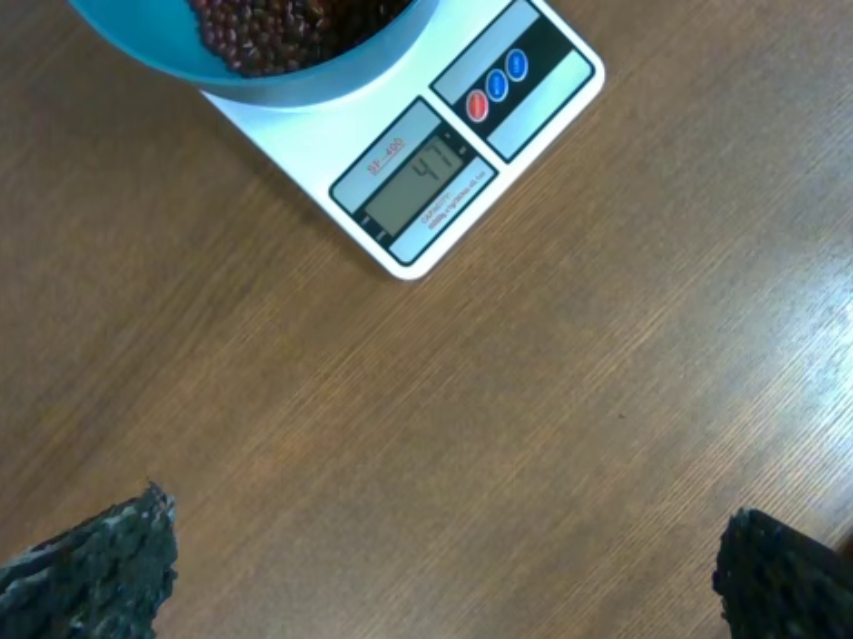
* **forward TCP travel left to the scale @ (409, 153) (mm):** 232
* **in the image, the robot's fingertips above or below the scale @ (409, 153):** below
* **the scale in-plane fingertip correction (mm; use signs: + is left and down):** (+24, -21)
